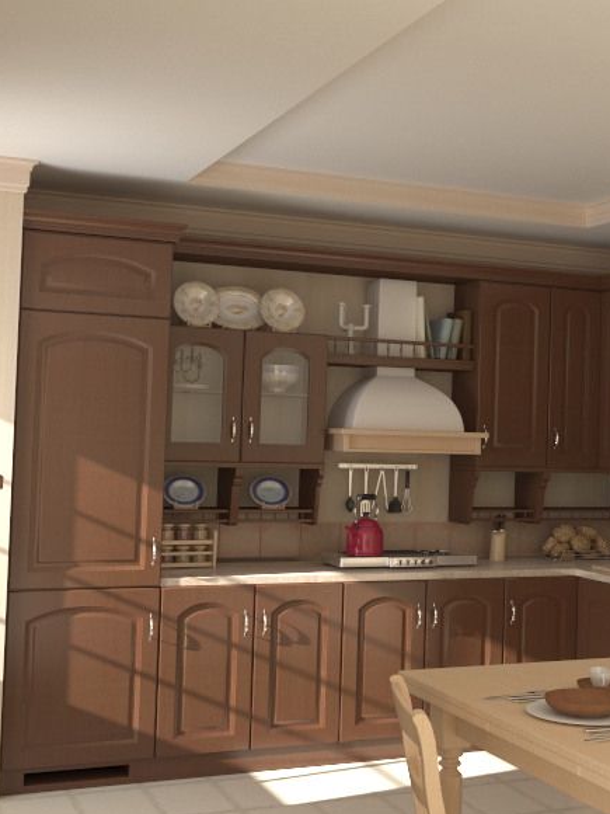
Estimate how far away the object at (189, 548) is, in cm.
562.2
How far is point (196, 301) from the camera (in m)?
5.63
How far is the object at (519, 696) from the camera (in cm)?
331.4
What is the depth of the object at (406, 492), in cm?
626.2
